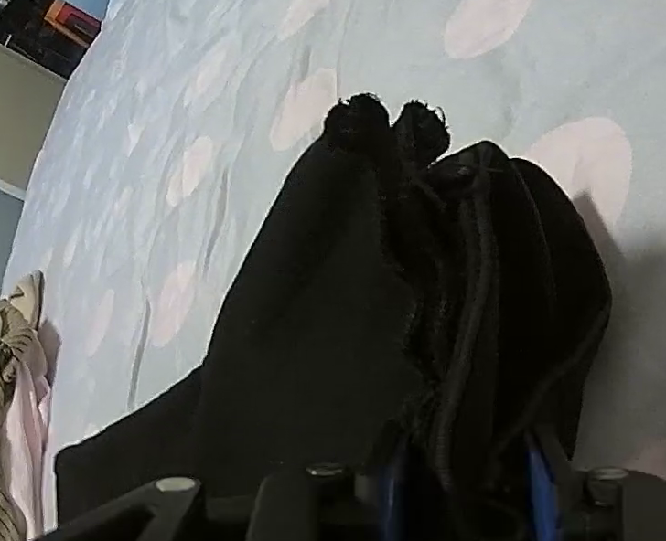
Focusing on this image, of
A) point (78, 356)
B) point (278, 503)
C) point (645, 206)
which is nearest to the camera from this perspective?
point (278, 503)

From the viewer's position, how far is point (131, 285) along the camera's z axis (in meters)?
0.64

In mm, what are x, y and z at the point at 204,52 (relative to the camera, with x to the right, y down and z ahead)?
(-157, -252, 769)

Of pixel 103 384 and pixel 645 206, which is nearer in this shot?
pixel 645 206

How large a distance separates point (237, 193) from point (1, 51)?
271.0cm

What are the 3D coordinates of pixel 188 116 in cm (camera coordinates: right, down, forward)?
(-15.6, -16.0, 70.5)

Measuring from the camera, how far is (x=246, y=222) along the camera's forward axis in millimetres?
494

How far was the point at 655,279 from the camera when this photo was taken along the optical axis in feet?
0.74

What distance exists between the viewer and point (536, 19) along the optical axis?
0.33 meters

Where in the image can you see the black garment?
(445, 301)

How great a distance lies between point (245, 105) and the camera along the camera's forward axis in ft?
1.94

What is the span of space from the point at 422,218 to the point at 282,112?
383 millimetres

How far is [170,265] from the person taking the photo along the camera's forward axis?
58.0 cm

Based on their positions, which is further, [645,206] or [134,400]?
[134,400]

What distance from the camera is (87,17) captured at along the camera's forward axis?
3770 millimetres

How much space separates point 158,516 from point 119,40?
141.0cm

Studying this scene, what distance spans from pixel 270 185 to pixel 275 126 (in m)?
0.06

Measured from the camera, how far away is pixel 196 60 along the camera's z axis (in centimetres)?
78.0
